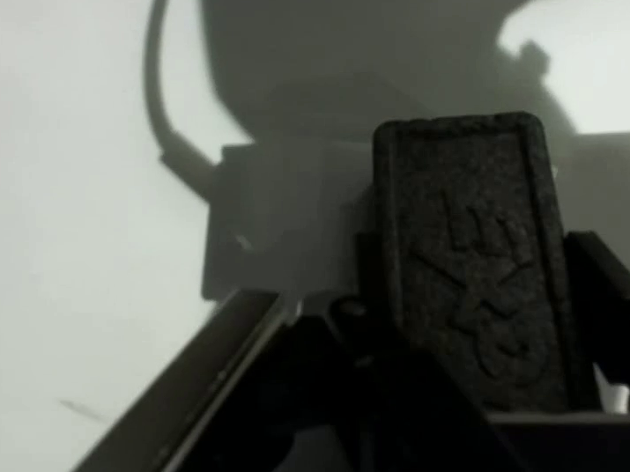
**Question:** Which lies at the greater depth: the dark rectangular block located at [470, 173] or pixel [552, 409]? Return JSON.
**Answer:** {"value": "dark rectangular block located at [470, 173]"}

